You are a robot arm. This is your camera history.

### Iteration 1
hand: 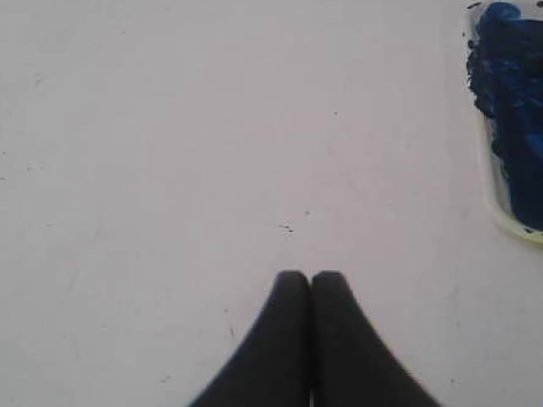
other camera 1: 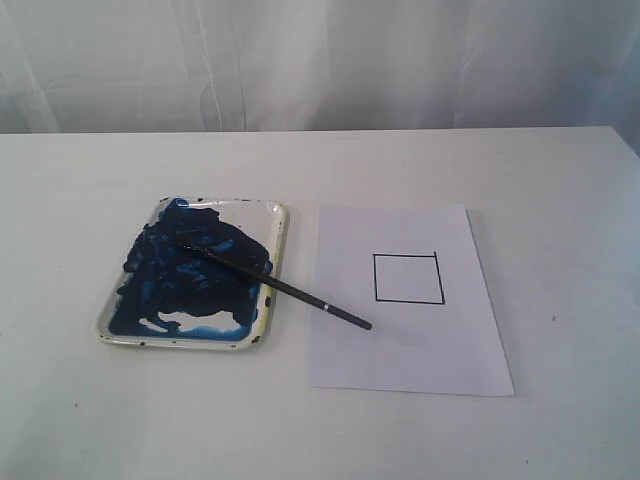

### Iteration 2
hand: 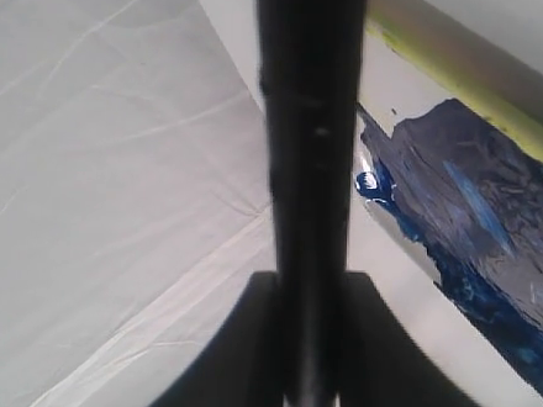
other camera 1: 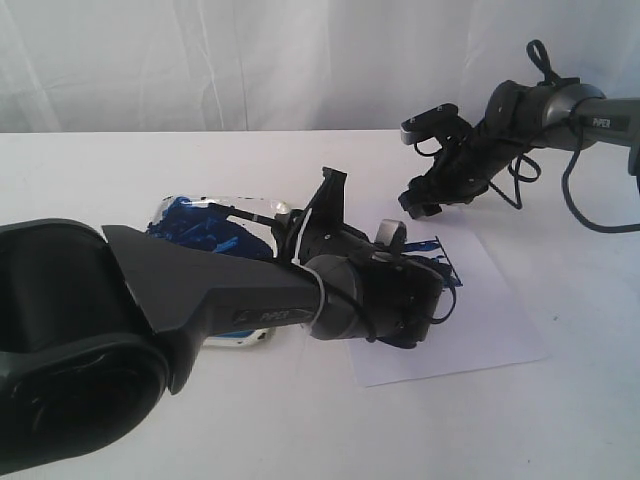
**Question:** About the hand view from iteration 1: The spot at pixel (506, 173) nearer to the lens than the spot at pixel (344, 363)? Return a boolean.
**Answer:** False

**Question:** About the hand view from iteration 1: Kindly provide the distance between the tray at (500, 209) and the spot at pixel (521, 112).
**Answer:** 95 millimetres

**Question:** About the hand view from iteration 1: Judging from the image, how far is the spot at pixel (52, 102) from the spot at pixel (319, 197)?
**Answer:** 227 millimetres

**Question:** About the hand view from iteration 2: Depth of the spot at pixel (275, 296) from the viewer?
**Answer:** 105 millimetres

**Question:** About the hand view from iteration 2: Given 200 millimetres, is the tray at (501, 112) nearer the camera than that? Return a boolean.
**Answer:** True

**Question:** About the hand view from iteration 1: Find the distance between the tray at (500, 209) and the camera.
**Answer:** 322 millimetres

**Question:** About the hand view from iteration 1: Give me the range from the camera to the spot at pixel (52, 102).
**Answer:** 454 millimetres

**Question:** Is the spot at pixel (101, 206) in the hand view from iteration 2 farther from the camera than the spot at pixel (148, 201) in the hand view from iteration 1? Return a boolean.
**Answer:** True

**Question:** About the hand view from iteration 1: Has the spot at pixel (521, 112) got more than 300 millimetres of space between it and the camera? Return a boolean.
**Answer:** True

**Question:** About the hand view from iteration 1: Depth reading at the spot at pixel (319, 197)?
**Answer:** 348 millimetres

